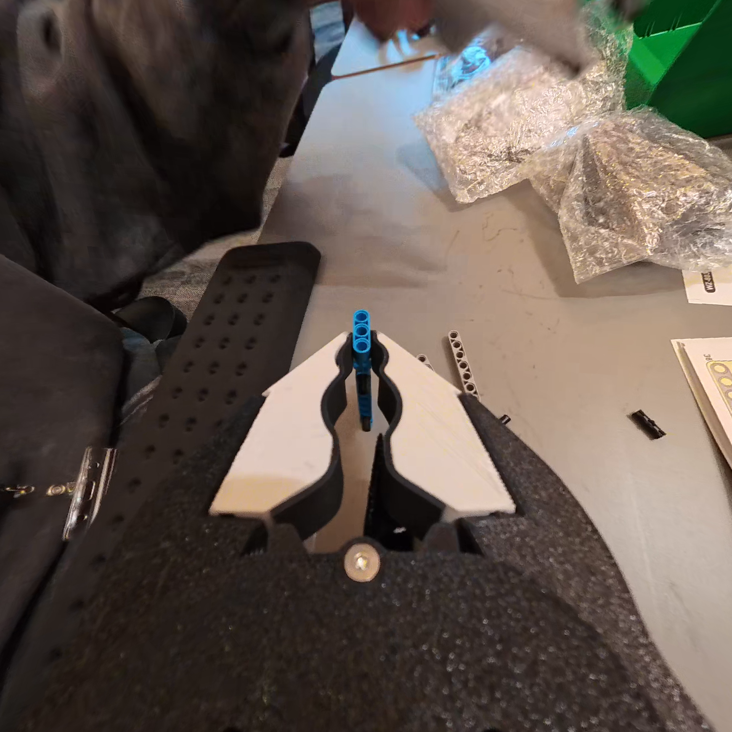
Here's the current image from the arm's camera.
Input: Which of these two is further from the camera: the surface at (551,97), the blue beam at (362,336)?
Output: The surface at (551,97), by depth.
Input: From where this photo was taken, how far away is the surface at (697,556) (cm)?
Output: 14 cm from the camera.
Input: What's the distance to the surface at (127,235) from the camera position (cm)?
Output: The surface at (127,235) sits about 29 cm away.
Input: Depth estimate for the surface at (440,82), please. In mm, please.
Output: 360 mm.
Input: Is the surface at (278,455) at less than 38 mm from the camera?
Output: No.
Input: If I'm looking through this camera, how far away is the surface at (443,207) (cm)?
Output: I'd estimate 28 cm.
